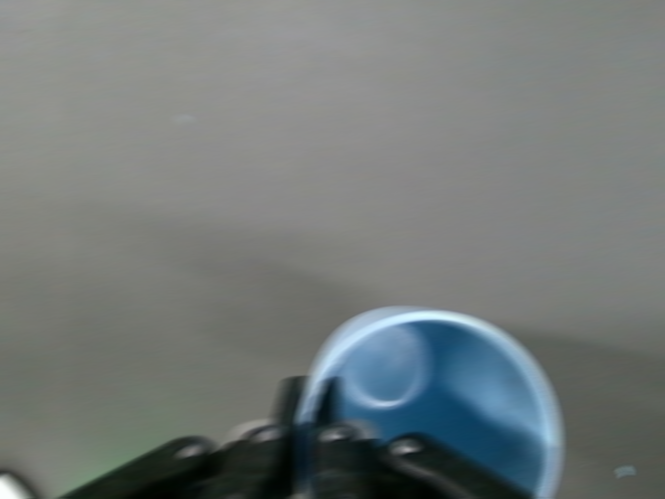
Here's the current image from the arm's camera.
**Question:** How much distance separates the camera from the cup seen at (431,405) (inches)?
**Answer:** 7.6 inches

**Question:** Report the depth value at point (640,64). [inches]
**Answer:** 9.7 inches

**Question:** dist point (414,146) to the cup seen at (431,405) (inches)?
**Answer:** 7.0 inches

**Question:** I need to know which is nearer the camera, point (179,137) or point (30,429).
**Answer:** Point (179,137)

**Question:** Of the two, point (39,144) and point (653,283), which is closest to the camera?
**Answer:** Point (653,283)

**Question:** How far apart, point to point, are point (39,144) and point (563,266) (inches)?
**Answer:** 18.7 inches

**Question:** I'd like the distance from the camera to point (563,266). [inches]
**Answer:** 11.0 inches

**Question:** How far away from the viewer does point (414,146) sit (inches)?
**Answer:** 11.8 inches

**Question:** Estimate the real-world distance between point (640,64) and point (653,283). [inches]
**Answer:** 5.2 inches

